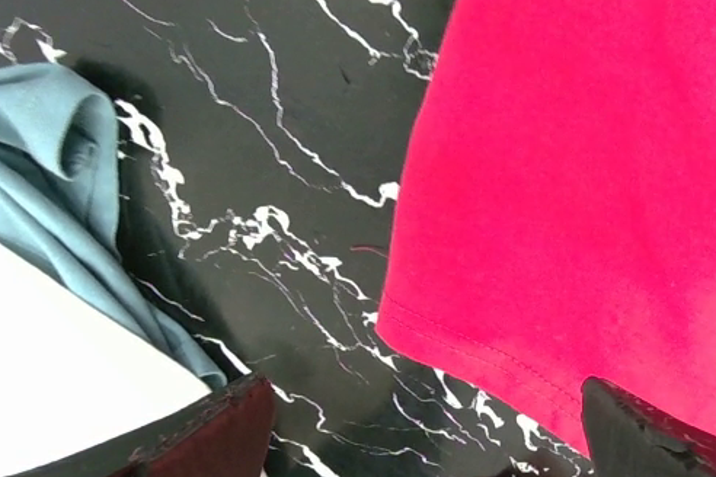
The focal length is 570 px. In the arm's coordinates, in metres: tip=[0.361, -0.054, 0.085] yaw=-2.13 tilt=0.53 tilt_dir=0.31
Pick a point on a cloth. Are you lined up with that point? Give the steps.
Cloth: pixel (646, 204)
Going straight down, the gripper lands at: (508, 280)
Error right in the picture ≈ 0.041 m
Error up in the picture ≈ 0.034 m
Picture right, in the arm's axes = (cos(yaw), sin(yaw)) = (cos(-2.13), sin(-2.13)) = (-0.531, -0.848)
Picture up, in the arm's axes = (-sin(yaw), cos(yaw)) = (0.848, -0.531)
Move = error right · picture right + error up · picture up = 0.041 · (-0.531, -0.848) + 0.034 · (0.848, -0.531) = (0.007, -0.053) m
Target = tip + move = (0.361, -0.054) + (0.007, -0.053) = (0.368, -0.107) m
Length of the move = √(0.007² + (-0.053)²) = 0.053 m
Lined up (within 0.02 m)? 0.053 ≥ 0.02, so no
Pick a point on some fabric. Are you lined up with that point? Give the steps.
Fabric: pixel (42, 131)
Going straight down, the gripper lands at: (508, 280)
Error right in the picture ≈ -0.198 m
Error up in the picture ≈ 0.036 m
Picture right, in the arm's axes = (cos(yaw), sin(yaw)) = (cos(-2.13), sin(-2.13)) = (-0.531, -0.848)
Picture up, in the arm's axes = (-sin(yaw), cos(yaw)) = (0.848, -0.531)
Move = error right · picture right + error up · picture up = -0.198 · (-0.531, -0.848) + 0.036 · (0.848, -0.531) = (0.136, 0.149) m
Target = tip + move = (0.361, -0.054) + (0.136, 0.149) = (0.497, 0.095) m
Length of the move = √(0.136² + 0.149²) = 0.202 m
Lined up (within 0.02 m)? 0.202 ≥ 0.02, so no
